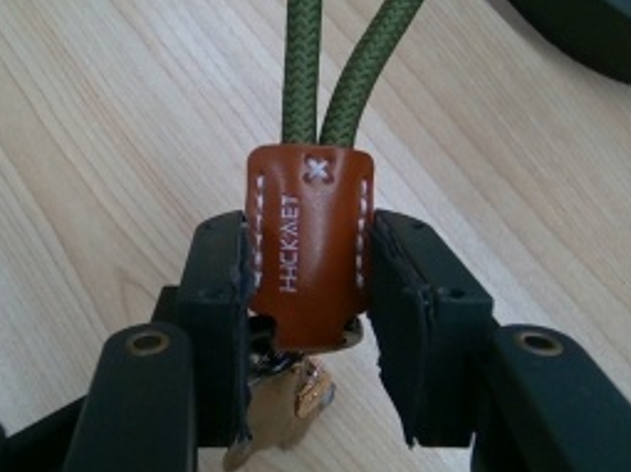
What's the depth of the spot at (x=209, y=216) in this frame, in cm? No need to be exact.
19 cm

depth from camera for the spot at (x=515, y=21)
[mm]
216 mm

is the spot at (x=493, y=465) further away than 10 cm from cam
no

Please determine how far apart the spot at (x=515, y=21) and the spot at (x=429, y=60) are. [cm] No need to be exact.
4 cm

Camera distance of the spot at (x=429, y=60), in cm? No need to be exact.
21 cm

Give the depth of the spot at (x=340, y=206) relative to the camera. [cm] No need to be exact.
10 cm

